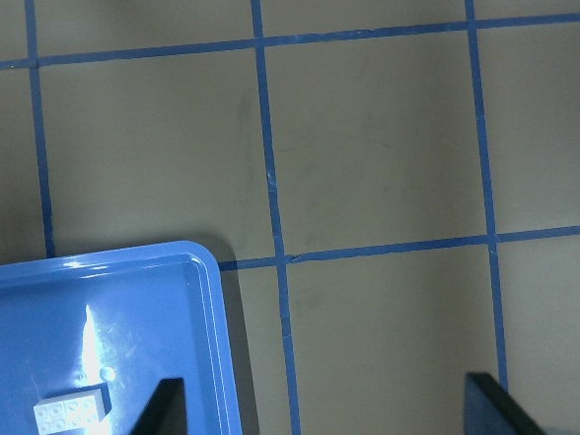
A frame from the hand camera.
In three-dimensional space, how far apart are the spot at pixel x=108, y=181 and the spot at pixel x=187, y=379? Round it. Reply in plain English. Roughly 9 inches.
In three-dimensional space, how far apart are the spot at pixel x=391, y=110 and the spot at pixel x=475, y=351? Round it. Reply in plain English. Roughly 11 inches.
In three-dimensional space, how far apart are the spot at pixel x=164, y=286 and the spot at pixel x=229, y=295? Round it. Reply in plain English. Roughly 3 inches.
